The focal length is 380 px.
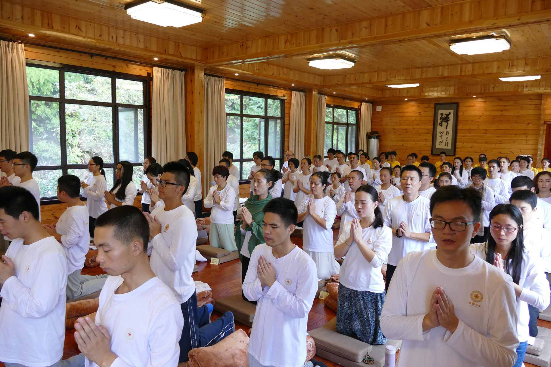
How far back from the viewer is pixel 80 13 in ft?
19.3

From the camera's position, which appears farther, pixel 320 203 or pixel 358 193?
pixel 320 203

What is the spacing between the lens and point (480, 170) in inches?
233

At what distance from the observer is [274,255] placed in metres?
2.38

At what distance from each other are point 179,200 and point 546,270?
2817 mm

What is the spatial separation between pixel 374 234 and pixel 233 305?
179cm

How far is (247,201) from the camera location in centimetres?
445

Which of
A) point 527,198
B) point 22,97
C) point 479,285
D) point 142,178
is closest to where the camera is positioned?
point 479,285

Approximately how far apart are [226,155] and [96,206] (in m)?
2.90

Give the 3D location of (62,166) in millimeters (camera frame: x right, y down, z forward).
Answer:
(-3975, -320, 7058)

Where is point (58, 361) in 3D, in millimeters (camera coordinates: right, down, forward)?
(-1335, 1094, 2332)

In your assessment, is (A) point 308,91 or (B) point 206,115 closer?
(B) point 206,115

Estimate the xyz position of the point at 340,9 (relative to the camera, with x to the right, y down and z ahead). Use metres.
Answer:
(0.92, -2.46, 5.32)

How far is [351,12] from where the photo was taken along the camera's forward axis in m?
5.43

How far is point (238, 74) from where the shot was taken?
9.53m

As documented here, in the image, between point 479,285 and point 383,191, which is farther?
point 383,191

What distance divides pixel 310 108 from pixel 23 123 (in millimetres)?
7752

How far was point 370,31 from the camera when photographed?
18.7 ft

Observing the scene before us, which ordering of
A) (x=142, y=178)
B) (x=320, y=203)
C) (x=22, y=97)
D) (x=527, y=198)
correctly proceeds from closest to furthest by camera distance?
(x=527, y=198) → (x=320, y=203) → (x=22, y=97) → (x=142, y=178)

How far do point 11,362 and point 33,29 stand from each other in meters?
5.26

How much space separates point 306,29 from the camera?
639 centimetres

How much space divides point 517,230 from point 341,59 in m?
6.32

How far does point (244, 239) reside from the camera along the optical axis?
4.26 metres
